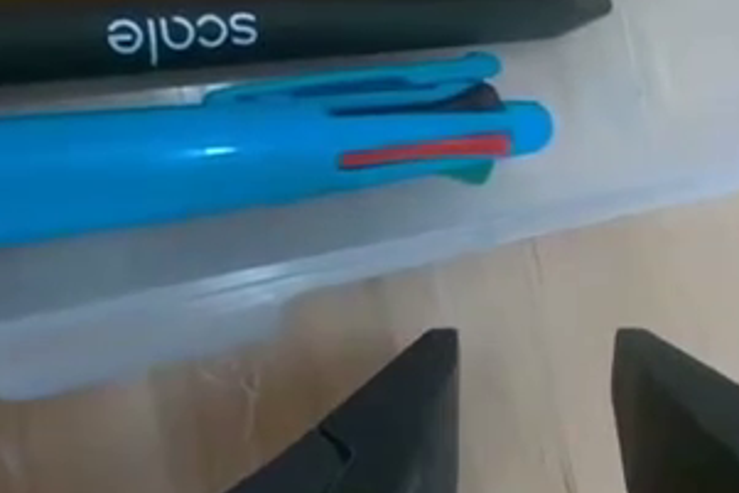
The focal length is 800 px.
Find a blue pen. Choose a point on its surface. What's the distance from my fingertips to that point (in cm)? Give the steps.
Where the fingertips would meet: at (540, 361), depth ~ 10.9 cm
Blue pen: at (96, 177), depth ~ 8.6 cm
Forward = object depth - fingertip depth = 8.6 - 10.9 = -2.3 cm
Right of the fingertips ~ -5.0 cm
Down from the fingertips ~ -2.4 cm
Straight-line distance = sqrt(forward**2 + right**2 + down**2) = sqrt((-2.3)**2 + (-5.0)**2 + (-2.4)**2) = 6.0 cm
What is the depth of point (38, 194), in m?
0.083
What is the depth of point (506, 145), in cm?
11.4
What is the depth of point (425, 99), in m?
0.109
